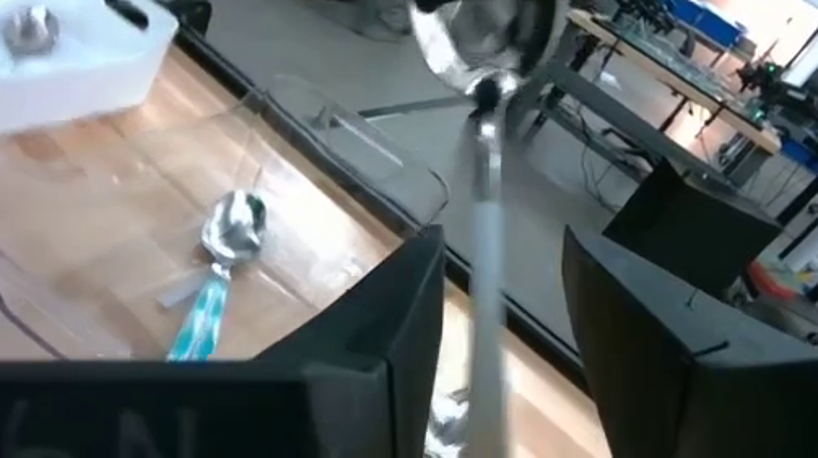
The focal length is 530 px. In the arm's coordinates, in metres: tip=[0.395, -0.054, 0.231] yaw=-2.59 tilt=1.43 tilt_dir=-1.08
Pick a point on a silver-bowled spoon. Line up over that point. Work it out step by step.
Silver-bowled spoon: pixel (234, 224)
Going straight down, the gripper lands: below the picture
Gap right in the picture ~ -0.093 m
Gap up in the picture ~ 0.221 m
Picture right, in the arm's axes = (cos(yaw), sin(yaw)) = (cos(-2.59), sin(-2.59)) = (-0.852, -0.524)
Picture up, in the arm's axes = (-sin(yaw), cos(yaw)) = (0.524, -0.852)
Move = gap right * picture right + gap up * picture up = -0.093 * (-0.852, -0.524) + 0.221 * (0.524, -0.852) = (0.195, -0.140) m
New position = tip + move = (0.395, -0.054) + (0.195, -0.140) = (0.590, -0.194) m
Distance to move = sqrt(0.195**2 + (-0.140)**2) = 0.240 m
Lined up before the move (within 0.02 m)? 0.240 >= 0.02, so no
